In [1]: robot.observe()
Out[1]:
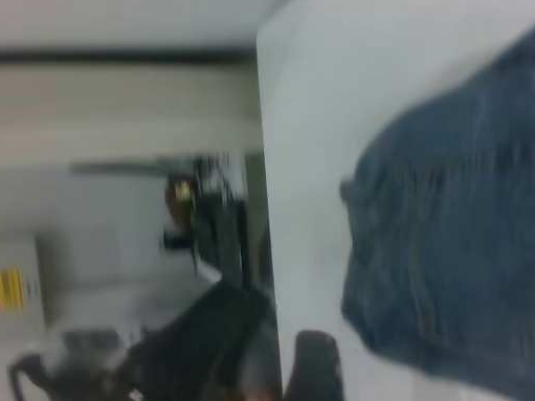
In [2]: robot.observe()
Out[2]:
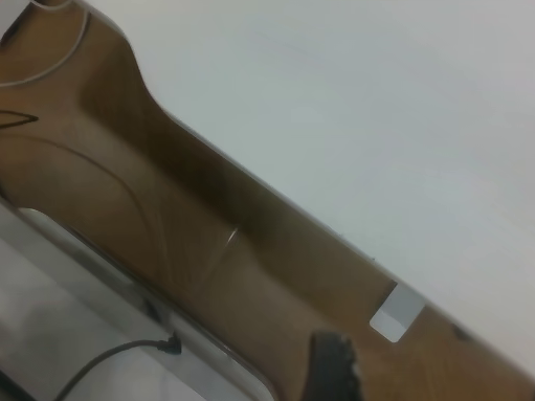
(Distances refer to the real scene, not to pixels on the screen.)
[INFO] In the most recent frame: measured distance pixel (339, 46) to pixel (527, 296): 17 centimetres
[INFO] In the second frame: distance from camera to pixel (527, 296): 35 centimetres
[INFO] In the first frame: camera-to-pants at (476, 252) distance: 36 centimetres
